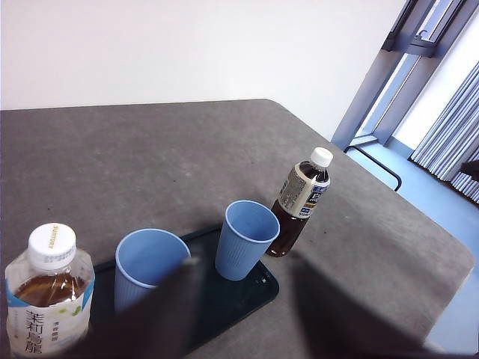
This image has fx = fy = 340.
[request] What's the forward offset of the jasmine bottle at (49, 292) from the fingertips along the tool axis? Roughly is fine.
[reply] Estimated 0.10 m.
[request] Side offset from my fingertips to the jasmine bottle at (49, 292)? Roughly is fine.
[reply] Looks like 0.15 m to the left.
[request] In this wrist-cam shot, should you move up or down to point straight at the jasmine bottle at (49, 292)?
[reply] The gripper should go down.
